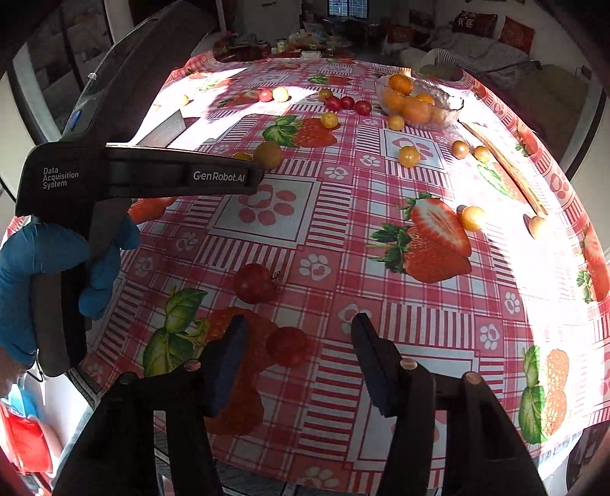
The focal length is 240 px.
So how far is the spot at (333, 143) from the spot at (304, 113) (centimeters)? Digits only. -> 8.8
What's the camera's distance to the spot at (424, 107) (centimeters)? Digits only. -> 19.7
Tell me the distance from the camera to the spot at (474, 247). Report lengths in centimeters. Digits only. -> 14.6
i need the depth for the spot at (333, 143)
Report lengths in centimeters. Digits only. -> 21.7
